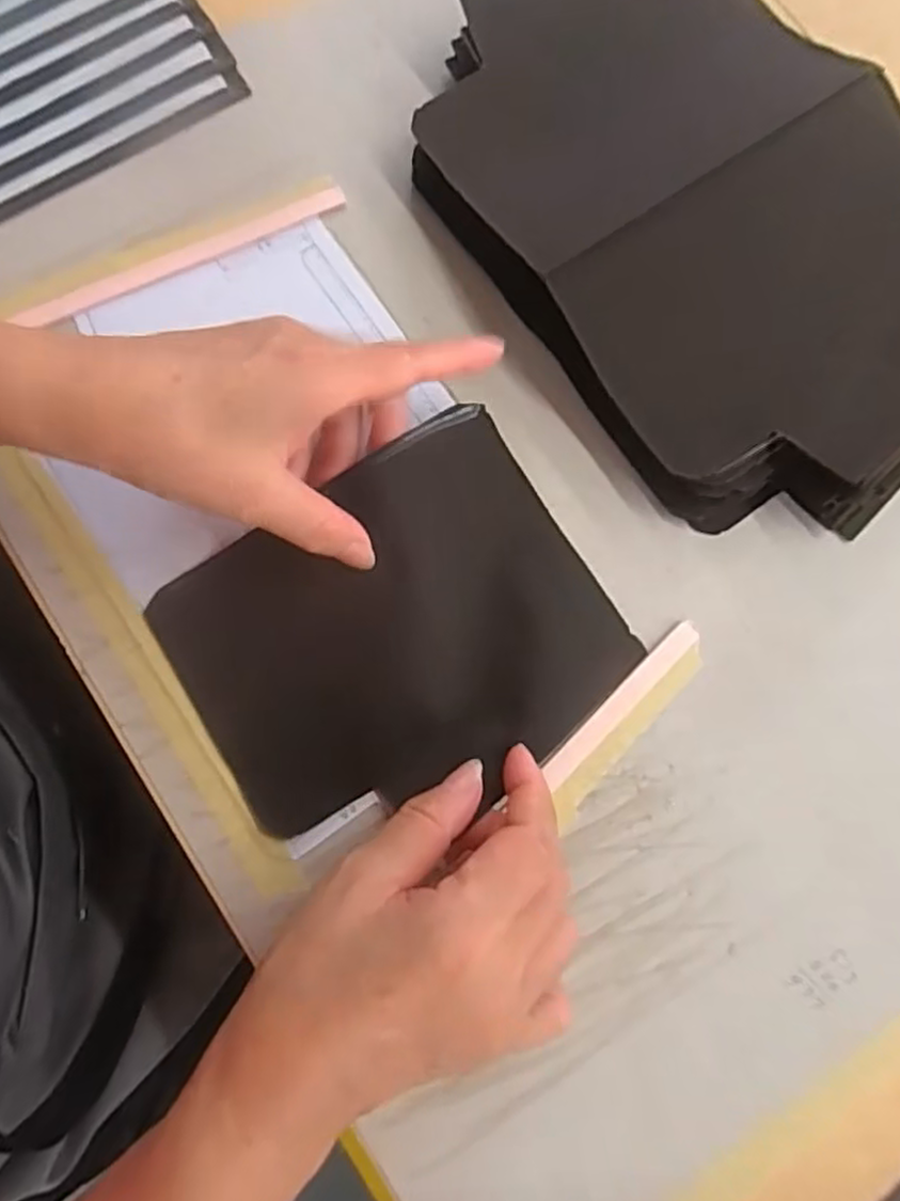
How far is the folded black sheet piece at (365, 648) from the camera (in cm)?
31.6
